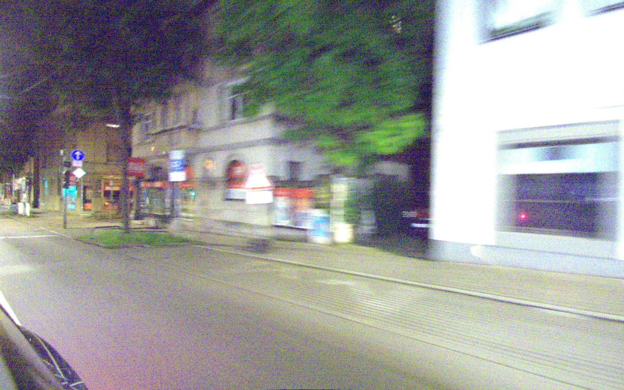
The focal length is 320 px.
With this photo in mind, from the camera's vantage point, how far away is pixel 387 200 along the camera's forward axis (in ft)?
38.1

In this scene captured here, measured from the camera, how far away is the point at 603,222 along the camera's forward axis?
19.2 ft

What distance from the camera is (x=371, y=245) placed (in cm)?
989

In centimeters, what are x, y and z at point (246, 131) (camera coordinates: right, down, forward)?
(-233, -233, 1247)

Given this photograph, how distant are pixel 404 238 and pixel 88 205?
28904mm

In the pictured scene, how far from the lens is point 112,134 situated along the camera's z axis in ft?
97.4

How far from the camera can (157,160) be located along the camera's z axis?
17.9 m

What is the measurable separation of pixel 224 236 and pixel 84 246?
485cm

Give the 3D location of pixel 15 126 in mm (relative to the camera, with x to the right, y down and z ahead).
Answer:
(-31227, -7030, 34730)

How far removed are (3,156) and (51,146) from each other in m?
6.61

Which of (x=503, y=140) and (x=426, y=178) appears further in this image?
(x=426, y=178)

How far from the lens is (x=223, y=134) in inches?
532

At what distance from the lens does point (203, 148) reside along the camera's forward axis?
1443 cm

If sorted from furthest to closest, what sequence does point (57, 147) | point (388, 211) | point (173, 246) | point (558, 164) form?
point (57, 147) → point (388, 211) → point (173, 246) → point (558, 164)

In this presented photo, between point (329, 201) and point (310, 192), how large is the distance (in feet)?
2.57

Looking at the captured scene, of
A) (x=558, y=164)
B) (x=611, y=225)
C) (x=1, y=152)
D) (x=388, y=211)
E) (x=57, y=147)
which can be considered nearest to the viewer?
(x=611, y=225)

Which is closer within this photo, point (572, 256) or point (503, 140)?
point (572, 256)

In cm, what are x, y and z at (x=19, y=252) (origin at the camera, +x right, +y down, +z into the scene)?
(-854, 170, 961)

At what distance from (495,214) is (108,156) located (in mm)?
31949

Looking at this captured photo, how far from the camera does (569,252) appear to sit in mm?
5932

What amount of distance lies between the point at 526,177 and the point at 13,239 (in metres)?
17.8

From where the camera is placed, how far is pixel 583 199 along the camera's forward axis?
19.7 ft
